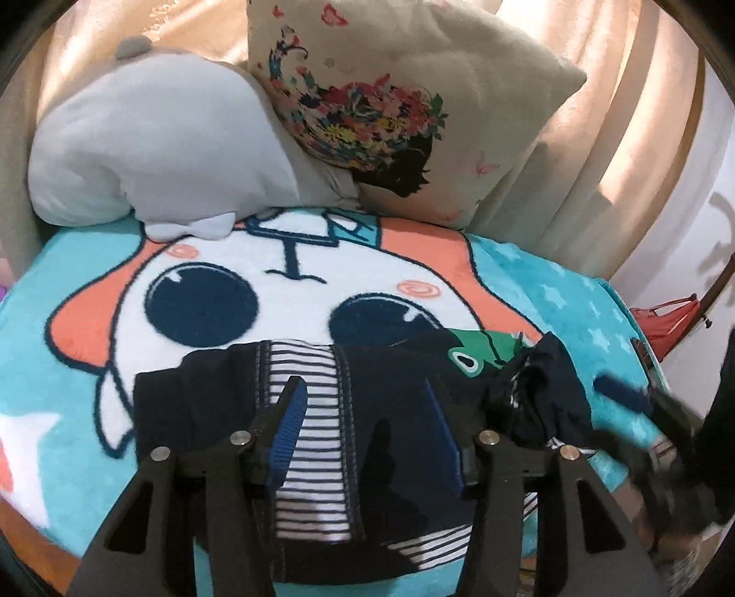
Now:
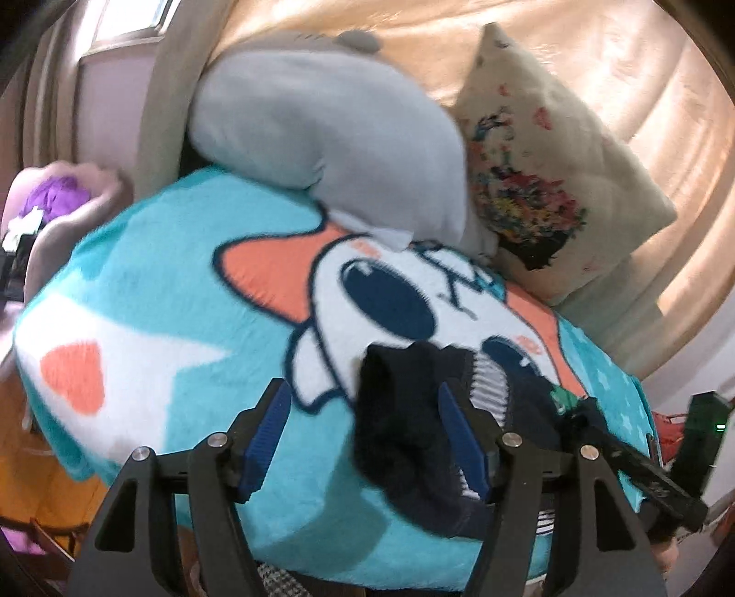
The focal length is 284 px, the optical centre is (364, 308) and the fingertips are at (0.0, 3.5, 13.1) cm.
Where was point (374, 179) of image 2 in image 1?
[162, 179]
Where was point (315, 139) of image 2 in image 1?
[105, 168]
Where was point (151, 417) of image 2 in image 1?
[33, 485]
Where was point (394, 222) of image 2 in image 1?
[207, 210]
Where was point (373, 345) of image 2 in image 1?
[138, 374]
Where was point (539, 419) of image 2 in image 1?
[430, 396]
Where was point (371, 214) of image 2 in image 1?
[179, 213]
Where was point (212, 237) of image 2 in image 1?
[46, 309]
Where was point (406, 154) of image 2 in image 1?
[181, 136]
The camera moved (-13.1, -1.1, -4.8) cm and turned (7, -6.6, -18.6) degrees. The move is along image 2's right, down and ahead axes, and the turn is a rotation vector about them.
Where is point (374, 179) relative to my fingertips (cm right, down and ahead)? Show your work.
In image 1: (162, 179)
Lens distortion: too large to triangulate
Depth ≈ 27.8 cm
Right of the camera ≈ 1.0 cm
Down from the camera ≈ -13.6 cm
Offset = (right, down, depth) - fingertips = (1.0, -13.6, 27.8) - (0.0, 3.5, 13.1) = (1.0, -17.1, 14.7) cm
Is that point where the fingertips would close? no
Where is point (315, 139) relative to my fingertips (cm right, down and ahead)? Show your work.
In image 1: (105, 168)
Lens distortion: too large to triangulate
Depth ≈ 25.3 cm
Right of the camera ≈ -5.1 cm
Down from the camera ≈ -17.6 cm
Offset = (right, down, depth) - fingertips = (-5.1, -17.6, 25.3) - (0.0, 3.5, 13.1) = (-5.1, -21.1, 12.2) cm
Is that point where the fingertips would close? no
